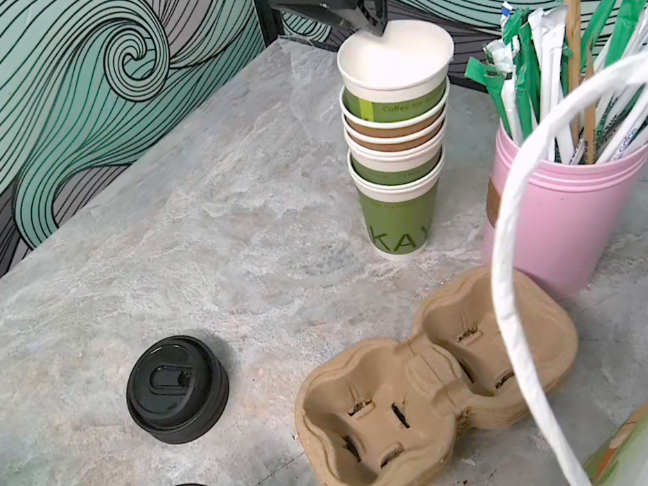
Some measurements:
Horizontally speaking, is the cup between the black sip lid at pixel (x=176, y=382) and the right edge of the image?

Yes

If the black sip lid and the cup exchange spots in this image, where does the black sip lid sit relative to the cup, left or right?

Right

